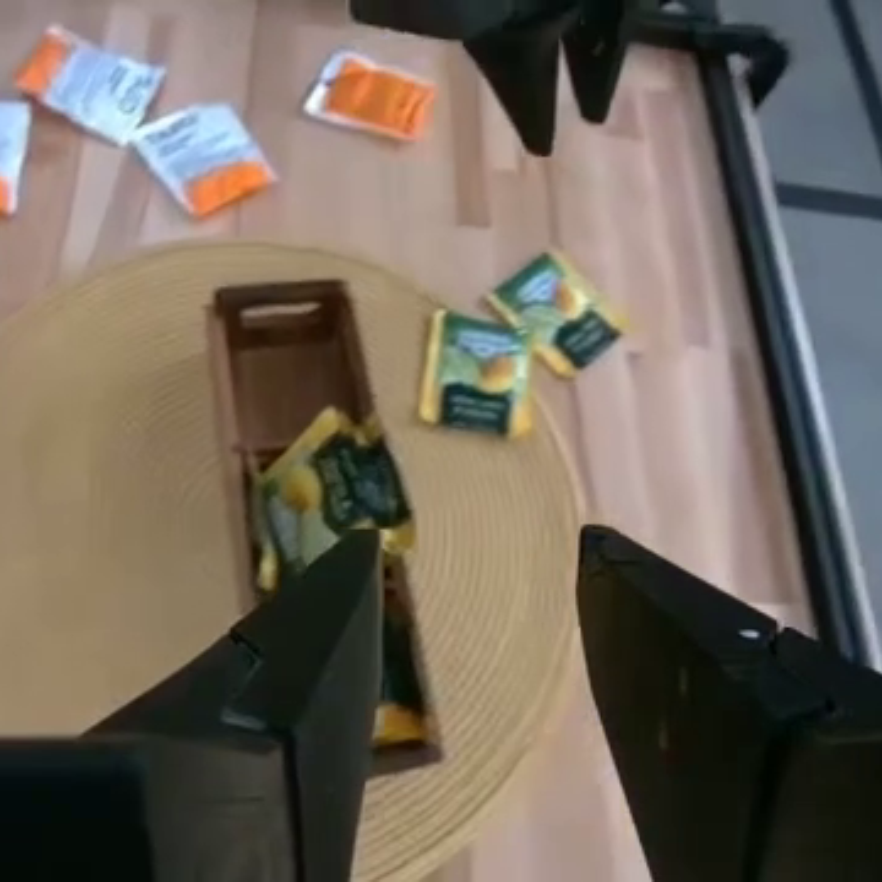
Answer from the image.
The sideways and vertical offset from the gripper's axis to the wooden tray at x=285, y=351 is 9 cm to the left and 6 cm down.
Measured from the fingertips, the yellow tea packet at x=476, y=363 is 38 cm away.
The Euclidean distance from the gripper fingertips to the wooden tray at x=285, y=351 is 37 cm.
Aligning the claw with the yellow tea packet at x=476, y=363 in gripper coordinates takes 2 cm to the right and 8 cm down.
